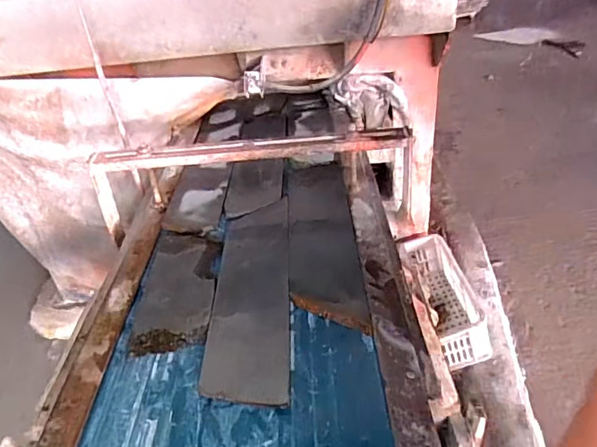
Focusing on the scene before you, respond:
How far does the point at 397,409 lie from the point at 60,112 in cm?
97.6

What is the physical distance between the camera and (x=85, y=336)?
65.3cm

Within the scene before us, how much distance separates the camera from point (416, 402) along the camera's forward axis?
52.7 cm

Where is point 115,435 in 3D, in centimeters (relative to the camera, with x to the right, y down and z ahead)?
(-20.8, 24.0, 53.4)

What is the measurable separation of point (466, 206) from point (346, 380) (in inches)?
55.53

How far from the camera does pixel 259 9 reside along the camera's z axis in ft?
3.09

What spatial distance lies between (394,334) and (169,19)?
76.1 centimetres

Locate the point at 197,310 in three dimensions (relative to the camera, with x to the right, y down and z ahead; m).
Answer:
(-0.140, 0.121, 0.655)

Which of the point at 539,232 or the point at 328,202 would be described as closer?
the point at 328,202

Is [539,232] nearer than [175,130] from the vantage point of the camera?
No

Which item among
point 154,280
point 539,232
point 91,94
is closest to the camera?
point 154,280

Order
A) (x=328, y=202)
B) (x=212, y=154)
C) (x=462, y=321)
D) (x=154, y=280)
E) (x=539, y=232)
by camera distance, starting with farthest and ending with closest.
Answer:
(x=539, y=232) → (x=462, y=321) → (x=328, y=202) → (x=212, y=154) → (x=154, y=280)

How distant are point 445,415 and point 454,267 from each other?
2.444ft

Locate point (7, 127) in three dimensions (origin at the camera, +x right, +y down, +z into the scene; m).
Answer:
(-0.668, -0.220, 1.080)

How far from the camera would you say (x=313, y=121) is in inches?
44.63

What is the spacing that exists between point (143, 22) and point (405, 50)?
1.926 ft

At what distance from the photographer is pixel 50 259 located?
1.39 metres

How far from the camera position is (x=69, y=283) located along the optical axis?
4.805 ft

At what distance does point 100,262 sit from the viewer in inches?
57.05

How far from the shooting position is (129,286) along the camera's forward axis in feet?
2.36

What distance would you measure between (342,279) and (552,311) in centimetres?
97.9

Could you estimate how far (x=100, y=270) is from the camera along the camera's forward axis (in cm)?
146.1

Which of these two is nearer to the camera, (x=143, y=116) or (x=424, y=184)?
(x=143, y=116)
